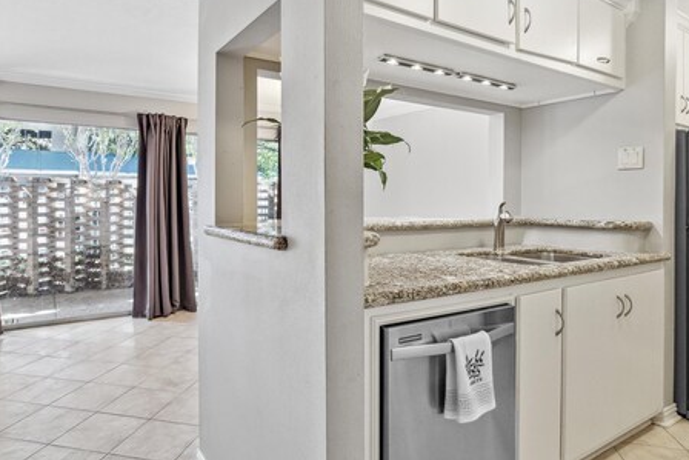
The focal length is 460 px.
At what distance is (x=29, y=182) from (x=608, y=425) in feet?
16.3

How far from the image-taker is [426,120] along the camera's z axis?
486 cm

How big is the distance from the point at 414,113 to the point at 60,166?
375 cm

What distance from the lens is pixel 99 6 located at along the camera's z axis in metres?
2.55

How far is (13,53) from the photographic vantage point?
3.33 meters

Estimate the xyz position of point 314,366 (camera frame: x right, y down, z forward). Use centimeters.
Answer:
(-8, 34, 117)

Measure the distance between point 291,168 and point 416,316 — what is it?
56cm

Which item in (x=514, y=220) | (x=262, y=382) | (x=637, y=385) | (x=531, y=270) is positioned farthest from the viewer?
(x=514, y=220)

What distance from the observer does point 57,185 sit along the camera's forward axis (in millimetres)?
4460

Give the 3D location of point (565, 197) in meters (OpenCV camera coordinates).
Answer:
(1.33, -0.20, 2.85)

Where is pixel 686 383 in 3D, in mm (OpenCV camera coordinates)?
(1795, 804, 2566)

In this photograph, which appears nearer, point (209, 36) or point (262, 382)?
point (262, 382)

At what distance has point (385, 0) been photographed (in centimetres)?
149

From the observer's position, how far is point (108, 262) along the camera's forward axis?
4.78 meters

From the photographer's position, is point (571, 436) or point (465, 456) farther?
point (571, 436)

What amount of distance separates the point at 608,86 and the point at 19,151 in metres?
4.87

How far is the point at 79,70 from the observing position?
3.88 metres

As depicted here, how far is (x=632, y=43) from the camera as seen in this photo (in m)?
2.55

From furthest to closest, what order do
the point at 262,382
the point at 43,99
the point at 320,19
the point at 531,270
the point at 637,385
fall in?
the point at 43,99, the point at 637,385, the point at 531,270, the point at 262,382, the point at 320,19

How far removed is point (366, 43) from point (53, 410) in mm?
2622

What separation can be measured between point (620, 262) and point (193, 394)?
246 centimetres

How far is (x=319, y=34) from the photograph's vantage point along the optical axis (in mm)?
1116
